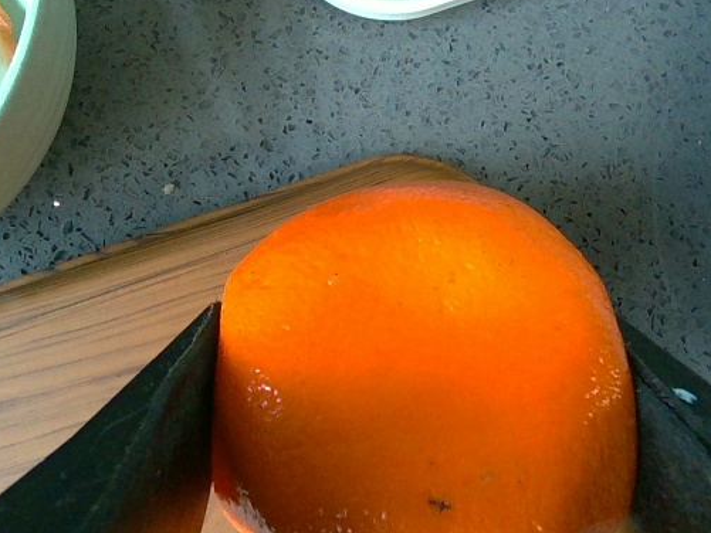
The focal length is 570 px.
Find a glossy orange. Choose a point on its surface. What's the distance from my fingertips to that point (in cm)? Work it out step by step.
Where the fingertips would meet: pixel (399, 322), depth ≈ 10.2 cm
Glossy orange: pixel (425, 379), depth ≈ 7.6 cm
Forward = object depth − fingertip depth = 7.6 − 10.2 = -2.6 cm
Right of the fingertips ≈ 0.1 cm
Down from the fingertips ≈ 0.2 cm
Distance = √(forward² + right² + down²) = √((-2.6)² + 0.1² + 0.2²) = 2.6 cm
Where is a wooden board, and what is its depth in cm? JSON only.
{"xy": [12, 365], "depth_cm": 13.3}
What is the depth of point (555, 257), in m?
0.084
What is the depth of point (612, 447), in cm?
7.5
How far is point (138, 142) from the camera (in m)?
0.157
